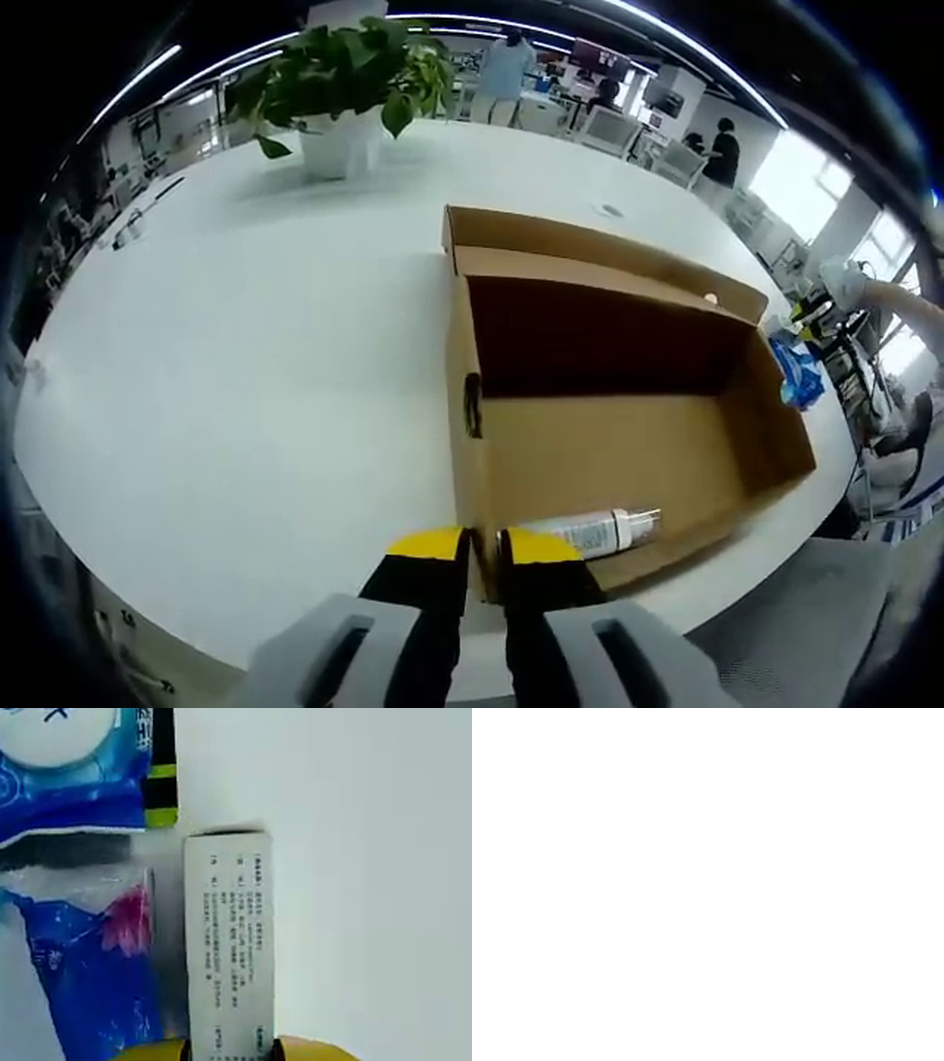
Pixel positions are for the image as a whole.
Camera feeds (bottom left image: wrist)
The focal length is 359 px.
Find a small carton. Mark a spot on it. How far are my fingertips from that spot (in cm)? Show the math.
Where the fingertips would meet: pixel (262, 1028), depth ≈ 12.8 cm
Small carton: pixel (231, 982), depth ≈ 10.8 cm
Ahead = object depth - fingertip depth = 10.8 - 12.8 = -2.0 cm
Right of the fingertips ≈ -1.2 cm
Down from the fingertips ≈ -2.5 cm
Distance = √(ahead² + right² + down²) = √((-2.0)² + (-1.2)² + (-2.5)²) = 3.4 cm
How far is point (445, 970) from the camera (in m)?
0.195
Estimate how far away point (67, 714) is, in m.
0.126
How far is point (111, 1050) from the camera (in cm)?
12.1
